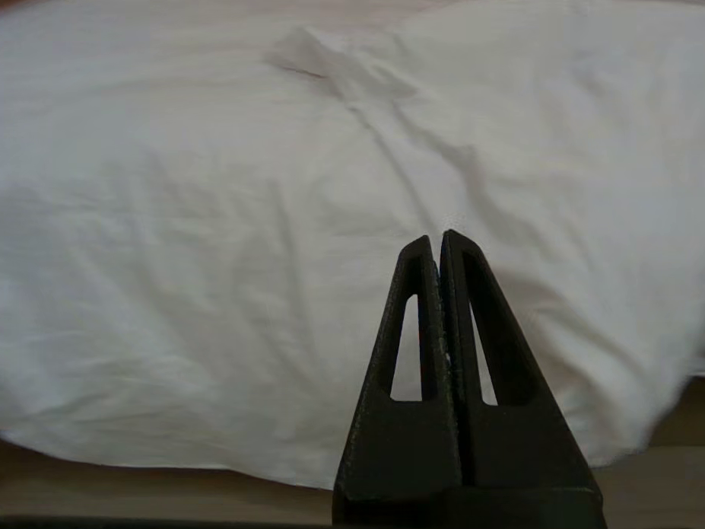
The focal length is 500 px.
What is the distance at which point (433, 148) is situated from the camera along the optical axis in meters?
0.581

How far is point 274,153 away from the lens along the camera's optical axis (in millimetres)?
577

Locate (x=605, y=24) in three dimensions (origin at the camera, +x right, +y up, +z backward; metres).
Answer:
(0.335, 0.318, -0.631)

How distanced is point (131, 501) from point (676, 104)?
993 millimetres

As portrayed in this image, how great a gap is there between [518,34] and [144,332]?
23.40 inches

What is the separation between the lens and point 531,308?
0.483 metres

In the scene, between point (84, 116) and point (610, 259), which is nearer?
point (610, 259)

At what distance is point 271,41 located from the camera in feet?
2.991

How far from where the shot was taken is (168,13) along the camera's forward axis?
1066 millimetres

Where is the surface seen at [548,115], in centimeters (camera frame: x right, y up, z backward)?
(23.6, 17.9, -57.8)

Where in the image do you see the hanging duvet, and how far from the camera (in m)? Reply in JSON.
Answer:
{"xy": [210, 219], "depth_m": 0.556}

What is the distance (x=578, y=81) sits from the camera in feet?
1.940

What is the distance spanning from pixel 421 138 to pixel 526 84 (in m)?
0.164

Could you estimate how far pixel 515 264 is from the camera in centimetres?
49.0

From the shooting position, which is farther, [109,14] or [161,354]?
[109,14]

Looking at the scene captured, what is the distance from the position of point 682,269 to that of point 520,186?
0.594 feet

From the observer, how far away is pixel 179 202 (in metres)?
0.556
